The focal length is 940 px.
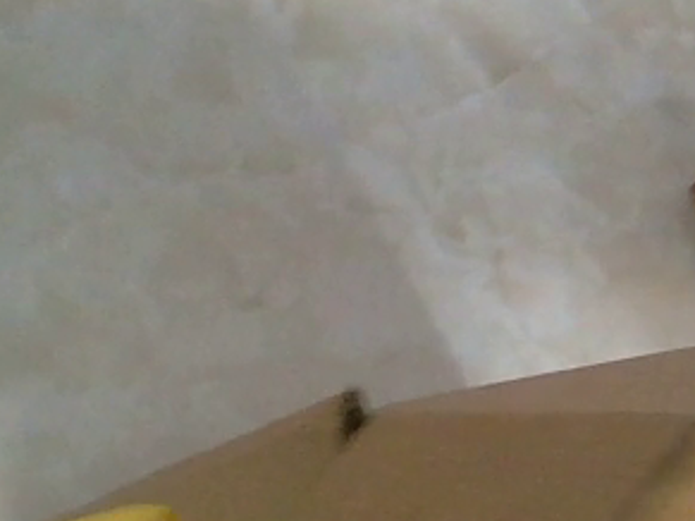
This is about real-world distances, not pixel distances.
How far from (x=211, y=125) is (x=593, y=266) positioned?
16.3 centimetres

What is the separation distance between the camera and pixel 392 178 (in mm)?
327

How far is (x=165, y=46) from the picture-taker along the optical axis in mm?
295

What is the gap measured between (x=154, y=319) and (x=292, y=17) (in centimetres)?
12.1

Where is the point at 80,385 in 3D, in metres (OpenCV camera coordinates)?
(-0.068, 0.032, 0.249)

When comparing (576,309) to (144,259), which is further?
(576,309)

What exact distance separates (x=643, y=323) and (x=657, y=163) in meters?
0.083

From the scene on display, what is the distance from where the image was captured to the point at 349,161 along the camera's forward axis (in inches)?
12.57

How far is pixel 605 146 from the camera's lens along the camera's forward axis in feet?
1.296

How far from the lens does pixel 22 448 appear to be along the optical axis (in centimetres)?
23.8

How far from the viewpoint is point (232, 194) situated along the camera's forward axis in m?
0.291

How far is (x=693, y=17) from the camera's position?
470mm

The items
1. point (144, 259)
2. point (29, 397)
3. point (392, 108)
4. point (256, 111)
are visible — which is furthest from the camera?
point (392, 108)

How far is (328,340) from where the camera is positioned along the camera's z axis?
0.958 feet

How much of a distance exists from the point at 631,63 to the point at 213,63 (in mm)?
217

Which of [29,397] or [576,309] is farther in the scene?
[576,309]

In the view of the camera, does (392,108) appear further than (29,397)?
Yes

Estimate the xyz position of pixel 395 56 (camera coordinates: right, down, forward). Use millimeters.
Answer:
(18, -76, 346)

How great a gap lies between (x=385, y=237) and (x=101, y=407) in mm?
110

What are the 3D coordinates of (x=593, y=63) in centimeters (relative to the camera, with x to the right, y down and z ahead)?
(11.1, -8.8, 41.0)

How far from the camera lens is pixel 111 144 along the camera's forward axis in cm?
27.6

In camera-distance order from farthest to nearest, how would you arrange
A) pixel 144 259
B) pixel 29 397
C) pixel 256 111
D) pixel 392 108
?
pixel 392 108, pixel 256 111, pixel 144 259, pixel 29 397

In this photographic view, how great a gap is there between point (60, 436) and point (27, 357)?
0.021 m
